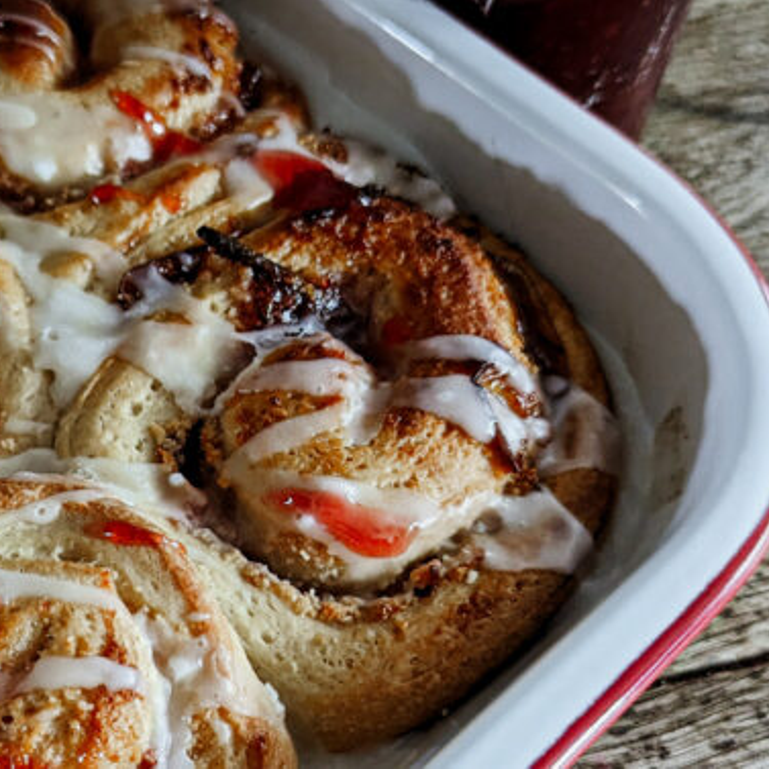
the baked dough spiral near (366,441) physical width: 3 inches
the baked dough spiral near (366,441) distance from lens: 14 inches
